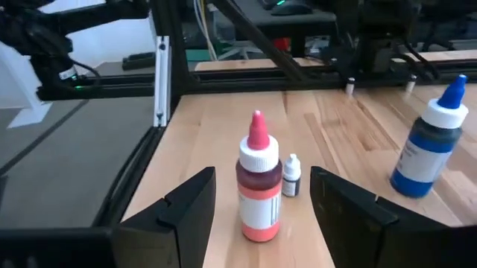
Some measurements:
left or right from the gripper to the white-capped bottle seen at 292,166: Right.
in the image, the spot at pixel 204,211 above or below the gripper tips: Below.
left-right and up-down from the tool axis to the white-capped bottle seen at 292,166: 0.04m to the right, then 0.05m down.
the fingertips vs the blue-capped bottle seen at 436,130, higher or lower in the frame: Lower.
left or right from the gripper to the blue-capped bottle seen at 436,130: Right.
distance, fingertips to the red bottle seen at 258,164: 0.05m.
